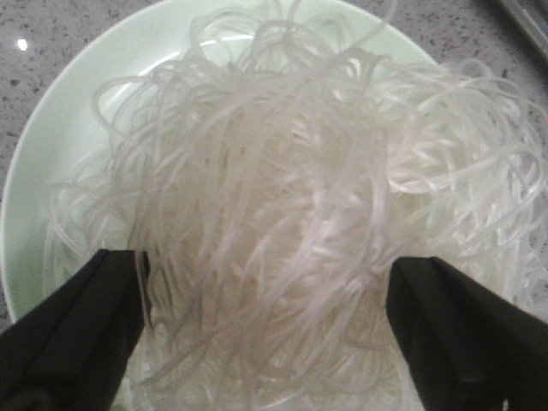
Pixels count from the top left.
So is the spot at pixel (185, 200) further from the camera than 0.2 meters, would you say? No
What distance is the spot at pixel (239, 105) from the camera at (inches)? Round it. Somewhere near 5 inches.
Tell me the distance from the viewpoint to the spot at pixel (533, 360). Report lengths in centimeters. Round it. It's about 7 centimeters away.
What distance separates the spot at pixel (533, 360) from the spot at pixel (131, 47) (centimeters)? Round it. The distance is about 16 centimeters.
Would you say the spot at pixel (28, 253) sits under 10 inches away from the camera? Yes
